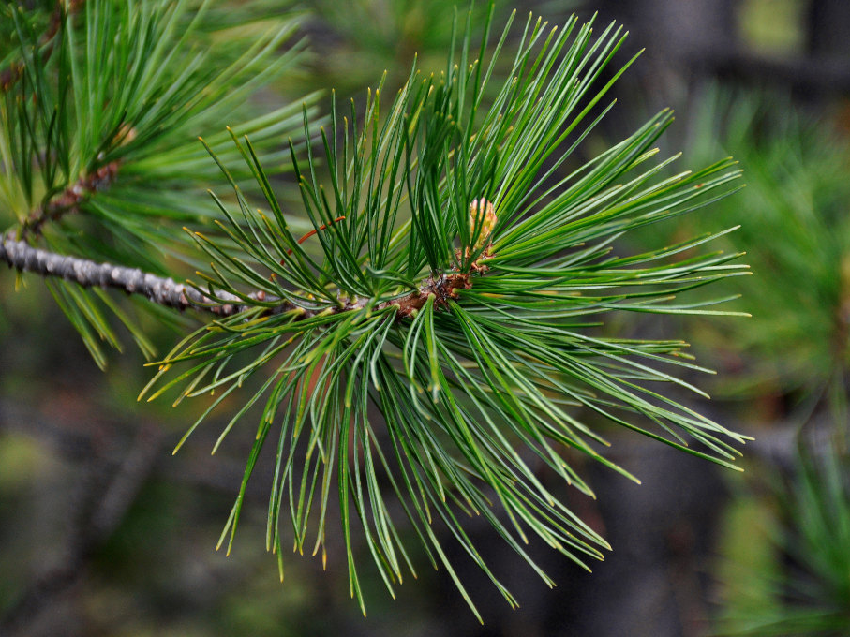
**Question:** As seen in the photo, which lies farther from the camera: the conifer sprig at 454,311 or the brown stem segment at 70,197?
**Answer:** The brown stem segment, it's more distant.

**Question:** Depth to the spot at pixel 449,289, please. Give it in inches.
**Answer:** 7.7 inches from the camera.

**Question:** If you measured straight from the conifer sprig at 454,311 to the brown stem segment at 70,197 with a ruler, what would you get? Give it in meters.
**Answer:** ~0.118 meters

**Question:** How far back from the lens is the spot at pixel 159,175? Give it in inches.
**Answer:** Somewhere near 9.3 inches.

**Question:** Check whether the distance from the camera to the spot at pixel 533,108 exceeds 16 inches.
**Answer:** no

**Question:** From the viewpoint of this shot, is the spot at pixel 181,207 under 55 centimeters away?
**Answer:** yes

